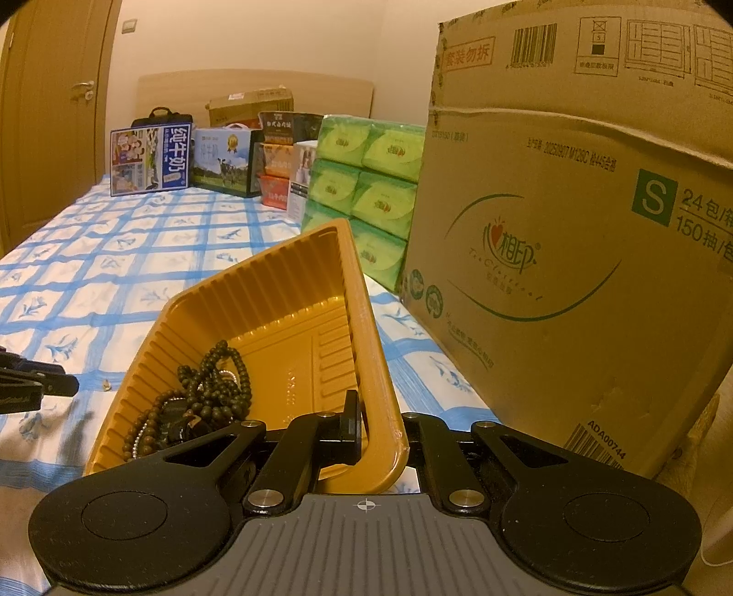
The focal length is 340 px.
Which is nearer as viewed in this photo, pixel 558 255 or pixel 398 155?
pixel 558 255

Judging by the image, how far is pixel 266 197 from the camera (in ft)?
2.740

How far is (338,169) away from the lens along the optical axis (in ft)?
1.793

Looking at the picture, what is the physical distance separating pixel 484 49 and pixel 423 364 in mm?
334

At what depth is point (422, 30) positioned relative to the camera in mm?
1174

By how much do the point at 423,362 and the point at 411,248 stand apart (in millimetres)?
171

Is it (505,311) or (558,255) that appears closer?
(558,255)

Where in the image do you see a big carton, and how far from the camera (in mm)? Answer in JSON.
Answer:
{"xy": [572, 256], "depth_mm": 210}

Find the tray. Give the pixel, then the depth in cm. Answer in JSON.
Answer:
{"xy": [257, 294], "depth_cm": 32.0}

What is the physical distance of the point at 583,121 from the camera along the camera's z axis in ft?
0.564

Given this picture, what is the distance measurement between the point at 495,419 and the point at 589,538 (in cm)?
28.7

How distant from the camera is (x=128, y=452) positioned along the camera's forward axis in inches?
6.92

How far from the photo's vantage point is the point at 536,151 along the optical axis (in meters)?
0.221

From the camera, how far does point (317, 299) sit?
312 mm

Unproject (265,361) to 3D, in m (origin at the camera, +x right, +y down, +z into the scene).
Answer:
(-0.084, 0.038, 0.275)

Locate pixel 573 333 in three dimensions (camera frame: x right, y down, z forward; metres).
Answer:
(0.150, 0.012, 0.217)

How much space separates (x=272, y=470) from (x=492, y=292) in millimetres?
278

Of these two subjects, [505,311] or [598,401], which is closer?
[598,401]

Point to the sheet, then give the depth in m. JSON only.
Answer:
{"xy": [137, 256], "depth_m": 0.492}

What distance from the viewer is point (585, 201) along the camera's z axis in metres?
0.190
